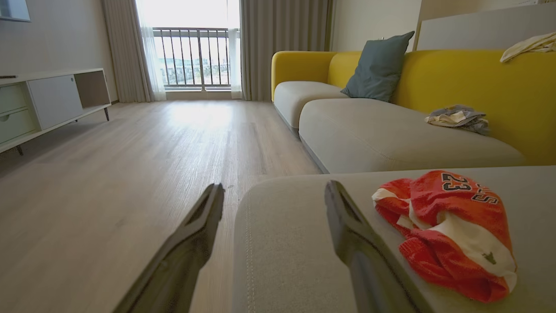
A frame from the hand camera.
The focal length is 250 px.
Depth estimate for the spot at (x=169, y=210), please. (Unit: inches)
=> Approximately 42.1 in
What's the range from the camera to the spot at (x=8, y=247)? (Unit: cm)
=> Approximately 83.5 cm
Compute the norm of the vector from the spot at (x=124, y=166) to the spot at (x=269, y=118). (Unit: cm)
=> Approximately 144.2 cm
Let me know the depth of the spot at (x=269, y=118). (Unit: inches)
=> Approximately 100.9 in
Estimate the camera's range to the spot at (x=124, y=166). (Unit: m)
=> Approximately 1.456 m
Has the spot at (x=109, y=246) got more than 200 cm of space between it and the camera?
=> No
